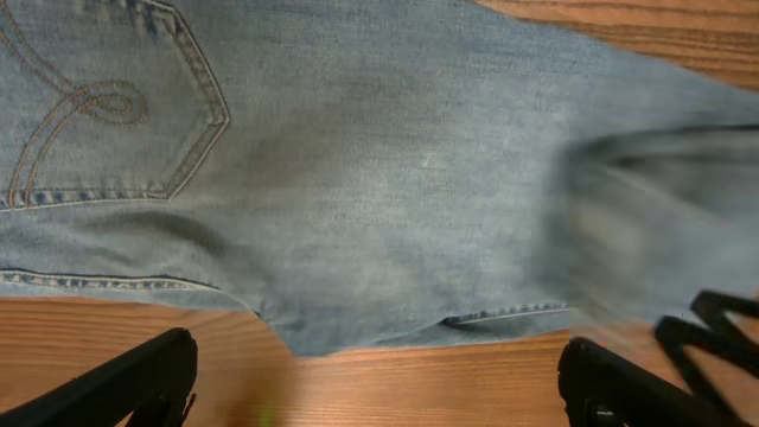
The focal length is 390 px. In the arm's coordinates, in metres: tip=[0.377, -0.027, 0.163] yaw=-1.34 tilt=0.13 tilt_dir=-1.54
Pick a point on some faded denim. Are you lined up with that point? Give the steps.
Faded denim: pixel (391, 178)
Where the gripper would land: (346, 144)
Gap right in the image ≈ 0.030 m
Gap up in the image ≈ -0.025 m
Image right, in the arm's axes = (cos(yaw), sin(yaw)) = (cos(-1.34), sin(-1.34)) = (0.229, -0.973)
Image up, in the arm's axes = (-sin(yaw), cos(yaw)) = (0.973, 0.229)
Move = gap right * image right + gap up * image up = 0.030 * (0.229, -0.973) + (-0.025) * (0.973, 0.229) = (-0.017, -0.035) m
Target = tip + move = (0.377, -0.027) + (-0.017, -0.035) = (0.360, -0.062) m
Distance to move = sqrt((-0.017)^2 + (-0.035)^2) = 0.039 m
Lined up (within 0.02 m)? 0.039 >= 0.02, so no
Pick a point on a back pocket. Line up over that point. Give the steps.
Back pocket: pixel (107, 119)
Where the gripper would land: (346, 144)
Gap right in the image ≈ -0.137 m
Gap up in the image ≈ 0.020 m
Image right, in the arm's axes = (cos(yaw), sin(yaw)) = (cos(-1.34), sin(-1.34)) = (0.229, -0.973)
Image up, in the arm's axes = (-sin(yaw), cos(yaw)) = (0.973, 0.229)
Move = gap right * image right + gap up * image up = -0.137 * (0.229, -0.973) + 0.020 * (0.973, 0.229) = (-0.012, 0.138) m
Target = tip + move = (0.377, -0.027) + (-0.012, 0.138) = (0.365, 0.111) m
Distance to move = sqrt((-0.012)^2 + 0.138^2) = 0.139 m
Lined up already (within 0.02 m)? 0.139 >= 0.02, so no
